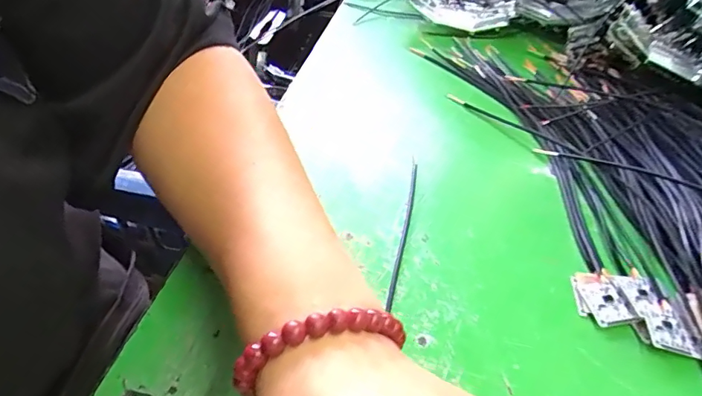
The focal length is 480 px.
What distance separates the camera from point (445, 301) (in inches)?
10.17

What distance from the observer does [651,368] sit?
23.3 centimetres

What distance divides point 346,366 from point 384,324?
0.025 metres

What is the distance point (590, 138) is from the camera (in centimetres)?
35.2

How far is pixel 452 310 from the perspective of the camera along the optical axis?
25.3 cm

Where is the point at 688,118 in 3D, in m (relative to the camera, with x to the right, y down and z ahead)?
(0.242, -0.057, 0.347)

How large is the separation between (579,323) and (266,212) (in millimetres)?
172

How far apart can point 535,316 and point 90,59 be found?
244 mm

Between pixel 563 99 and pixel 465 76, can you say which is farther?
pixel 465 76

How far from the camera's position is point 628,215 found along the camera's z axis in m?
0.300

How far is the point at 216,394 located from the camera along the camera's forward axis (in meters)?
0.218

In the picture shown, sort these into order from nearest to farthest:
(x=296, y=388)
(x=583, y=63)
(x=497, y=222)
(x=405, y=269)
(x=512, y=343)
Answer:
1. (x=296, y=388)
2. (x=512, y=343)
3. (x=405, y=269)
4. (x=497, y=222)
5. (x=583, y=63)

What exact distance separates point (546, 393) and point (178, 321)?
18.3 cm

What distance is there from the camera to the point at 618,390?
8.91 inches

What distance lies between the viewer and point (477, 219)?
0.305m

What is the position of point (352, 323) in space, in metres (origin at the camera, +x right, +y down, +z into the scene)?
(0.001, 0.043, 0.165)

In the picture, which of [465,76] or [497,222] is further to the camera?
[465,76]

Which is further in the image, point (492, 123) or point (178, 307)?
point (492, 123)

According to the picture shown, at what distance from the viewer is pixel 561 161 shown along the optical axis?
0.332m

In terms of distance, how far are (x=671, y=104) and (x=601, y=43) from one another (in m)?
0.080

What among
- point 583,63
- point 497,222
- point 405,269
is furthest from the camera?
point 583,63

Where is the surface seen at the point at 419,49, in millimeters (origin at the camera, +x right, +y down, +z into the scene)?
(64, -139, 454)

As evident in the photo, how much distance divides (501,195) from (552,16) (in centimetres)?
22.4
